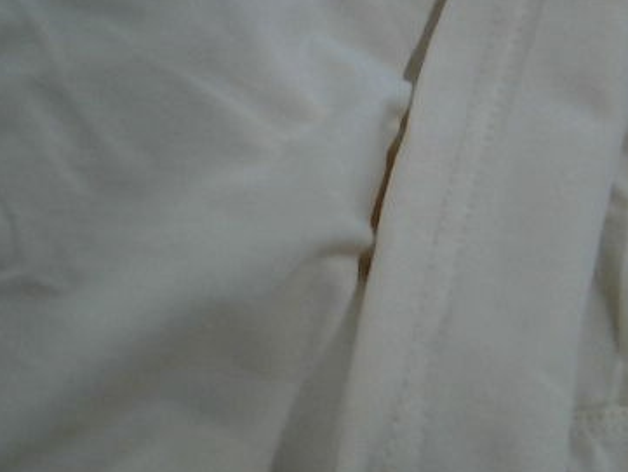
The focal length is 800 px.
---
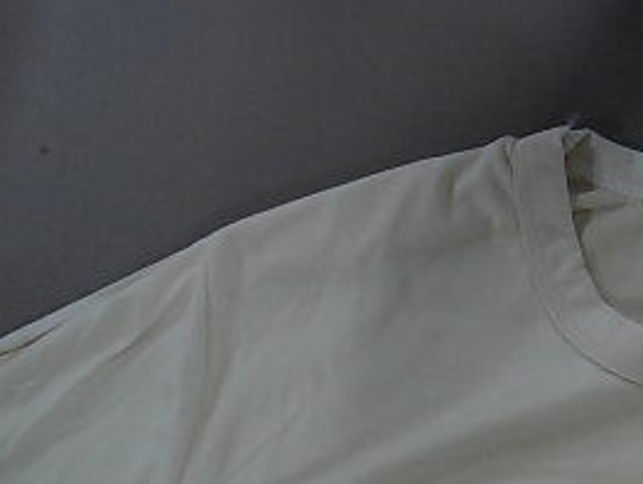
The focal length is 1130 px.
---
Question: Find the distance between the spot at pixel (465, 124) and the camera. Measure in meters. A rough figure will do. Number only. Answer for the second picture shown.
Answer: 0.42

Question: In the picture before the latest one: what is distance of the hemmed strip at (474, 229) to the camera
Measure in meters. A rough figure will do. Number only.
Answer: 0.19

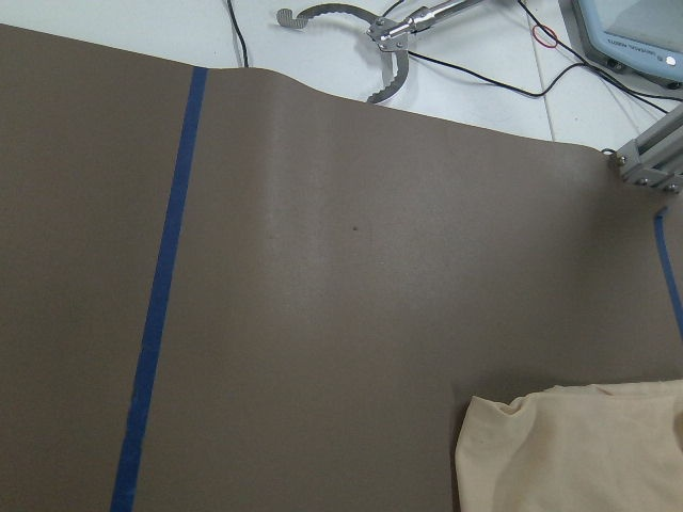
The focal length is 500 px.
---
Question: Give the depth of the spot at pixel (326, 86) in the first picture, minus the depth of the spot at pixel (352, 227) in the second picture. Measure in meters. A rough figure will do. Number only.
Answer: -0.21

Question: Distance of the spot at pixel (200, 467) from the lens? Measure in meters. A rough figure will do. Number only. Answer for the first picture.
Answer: 0.17

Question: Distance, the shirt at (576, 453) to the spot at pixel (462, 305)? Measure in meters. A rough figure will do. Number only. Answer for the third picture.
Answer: 0.12

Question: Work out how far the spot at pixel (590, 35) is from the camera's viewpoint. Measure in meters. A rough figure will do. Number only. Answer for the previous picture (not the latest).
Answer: 0.41

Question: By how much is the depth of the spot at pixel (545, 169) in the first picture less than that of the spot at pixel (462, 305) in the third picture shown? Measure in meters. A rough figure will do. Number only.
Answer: 0.15

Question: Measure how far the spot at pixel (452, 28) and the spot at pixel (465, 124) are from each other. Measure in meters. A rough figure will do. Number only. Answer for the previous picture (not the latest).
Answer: 0.04

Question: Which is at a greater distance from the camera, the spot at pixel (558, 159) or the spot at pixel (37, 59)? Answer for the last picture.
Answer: spot at pixel (558, 159)

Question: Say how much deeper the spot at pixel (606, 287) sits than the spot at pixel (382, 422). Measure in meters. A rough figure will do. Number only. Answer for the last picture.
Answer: 0.09

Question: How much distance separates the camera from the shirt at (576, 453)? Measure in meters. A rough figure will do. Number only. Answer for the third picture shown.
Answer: 0.32

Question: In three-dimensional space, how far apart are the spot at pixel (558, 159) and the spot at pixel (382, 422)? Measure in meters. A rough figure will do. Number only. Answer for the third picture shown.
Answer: 0.28

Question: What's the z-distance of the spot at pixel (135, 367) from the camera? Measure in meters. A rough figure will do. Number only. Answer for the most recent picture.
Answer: 0.27

